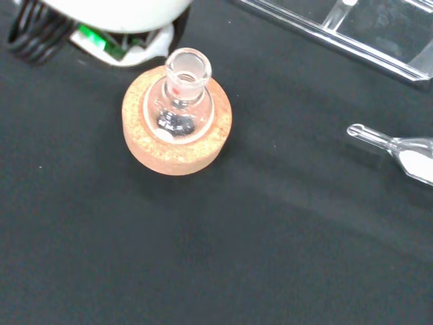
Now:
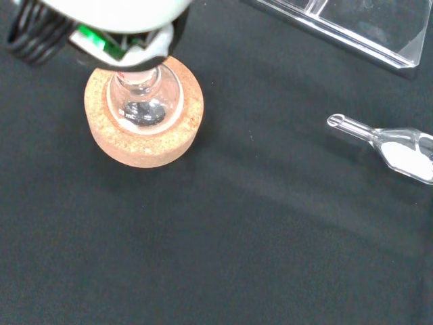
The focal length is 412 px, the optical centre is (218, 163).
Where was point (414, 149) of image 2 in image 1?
[430, 157]
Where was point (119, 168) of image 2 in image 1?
[152, 176]
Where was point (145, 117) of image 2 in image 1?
[178, 127]
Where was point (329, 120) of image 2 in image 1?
[349, 130]
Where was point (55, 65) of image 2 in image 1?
[92, 80]
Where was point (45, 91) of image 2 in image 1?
[84, 104]
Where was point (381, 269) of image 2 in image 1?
[402, 273]
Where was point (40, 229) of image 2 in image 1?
[81, 233]
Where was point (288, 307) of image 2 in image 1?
[313, 308]
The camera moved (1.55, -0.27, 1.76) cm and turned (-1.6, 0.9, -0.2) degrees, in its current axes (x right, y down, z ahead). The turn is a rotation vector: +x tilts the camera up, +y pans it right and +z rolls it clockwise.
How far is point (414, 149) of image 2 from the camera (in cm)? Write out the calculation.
Same point in image 1: (430, 157)
Lens distortion: small
Corrected for the turn = (430, 157) rotated by (1.6, -0.9, 0.2) degrees = (422, 146)
Parallax in x = 422 - 414 = 8 px, too small to triangulate
Depth ≈ 33.4 cm
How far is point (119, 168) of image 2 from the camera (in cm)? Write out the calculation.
Same point in image 1: (152, 176)
Lens distortion: small
Corrected for the turn = (152, 176) rotated by (1.6, -0.9, 0.2) degrees = (145, 164)
Parallax in x = 145 - 119 = 26 px
Pixels from centre = 145 - 218 = -73 px
Depth = (focal length · move right - pixels from centre · move ahead) / parallax = (412 · 1.55 - (-73) · 1.76) / 26 = (638.6 - (-128.48)) / 26 = 767.08 / 26 = 29.5 cm
